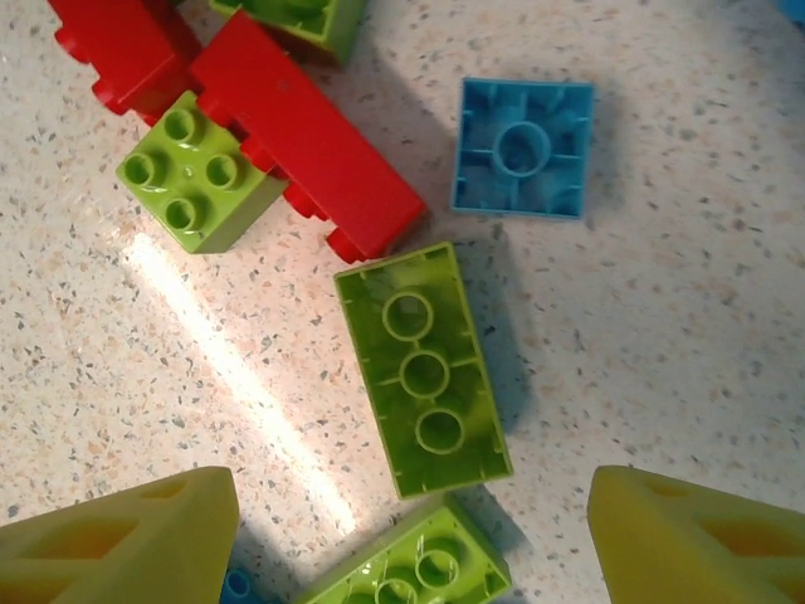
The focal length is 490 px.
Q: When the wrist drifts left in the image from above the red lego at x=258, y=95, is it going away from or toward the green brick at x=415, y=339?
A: away from
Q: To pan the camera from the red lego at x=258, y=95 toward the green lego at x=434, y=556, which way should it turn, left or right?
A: right
